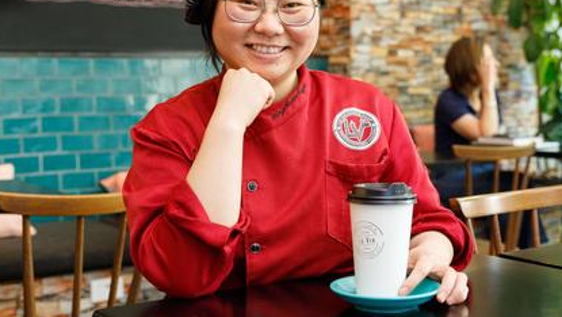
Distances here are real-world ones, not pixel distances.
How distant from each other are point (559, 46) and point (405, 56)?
3.59 feet

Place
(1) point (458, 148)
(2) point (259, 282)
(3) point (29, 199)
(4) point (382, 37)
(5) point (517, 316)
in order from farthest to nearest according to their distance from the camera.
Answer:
(4) point (382, 37)
(1) point (458, 148)
(3) point (29, 199)
(2) point (259, 282)
(5) point (517, 316)

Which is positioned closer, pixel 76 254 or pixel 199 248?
pixel 199 248

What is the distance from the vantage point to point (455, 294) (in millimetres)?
1301

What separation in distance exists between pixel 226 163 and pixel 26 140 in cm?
372

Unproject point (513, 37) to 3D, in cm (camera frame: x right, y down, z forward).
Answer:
(166, -86, 655)

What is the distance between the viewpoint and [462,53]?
17.0 ft

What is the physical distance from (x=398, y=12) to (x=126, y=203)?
4.68 metres

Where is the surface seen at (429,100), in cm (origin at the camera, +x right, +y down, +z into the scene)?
(98, -38, 609)

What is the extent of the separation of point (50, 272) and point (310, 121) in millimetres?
2817

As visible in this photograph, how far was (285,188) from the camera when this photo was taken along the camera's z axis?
4.99 ft

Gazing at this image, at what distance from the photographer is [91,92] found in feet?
16.5

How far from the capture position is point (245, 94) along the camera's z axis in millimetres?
1431

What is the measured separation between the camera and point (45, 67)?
4.91 m

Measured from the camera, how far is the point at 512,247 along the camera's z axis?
2.96 metres

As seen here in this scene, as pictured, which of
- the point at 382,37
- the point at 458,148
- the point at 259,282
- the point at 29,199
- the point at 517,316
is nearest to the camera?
the point at 517,316

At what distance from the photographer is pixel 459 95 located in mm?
5298

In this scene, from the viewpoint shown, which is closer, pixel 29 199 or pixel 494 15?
pixel 29 199

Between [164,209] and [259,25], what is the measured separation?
12.6 inches

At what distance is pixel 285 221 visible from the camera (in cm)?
149

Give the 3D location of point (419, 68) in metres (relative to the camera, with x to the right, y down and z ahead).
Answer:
(0.90, -0.58, 6.02)

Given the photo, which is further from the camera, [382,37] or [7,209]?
[382,37]

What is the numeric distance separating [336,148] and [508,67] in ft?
17.1
